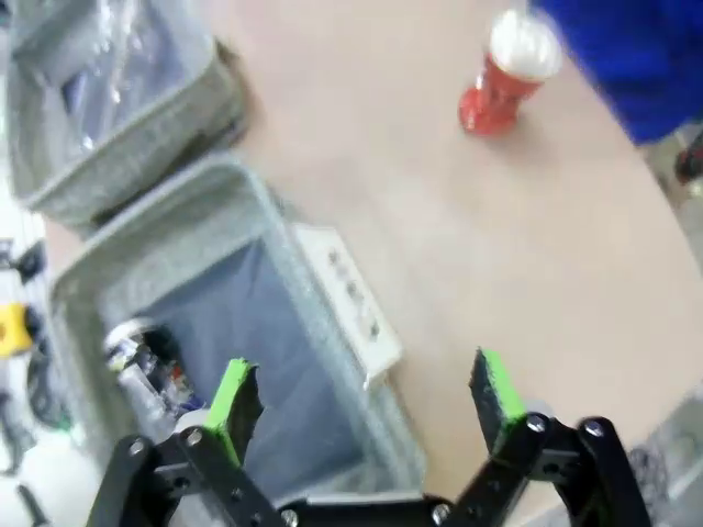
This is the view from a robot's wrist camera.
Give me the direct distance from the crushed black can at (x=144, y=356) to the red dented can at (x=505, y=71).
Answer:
Around 0.328 meters
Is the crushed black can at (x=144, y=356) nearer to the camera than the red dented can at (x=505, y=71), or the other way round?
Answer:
The red dented can
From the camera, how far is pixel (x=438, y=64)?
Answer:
Around 0.340 meters
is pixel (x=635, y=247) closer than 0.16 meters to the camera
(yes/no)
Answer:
No
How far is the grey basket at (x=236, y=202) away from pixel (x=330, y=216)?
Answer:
Around 0.080 meters
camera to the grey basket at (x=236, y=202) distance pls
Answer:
Around 0.324 meters
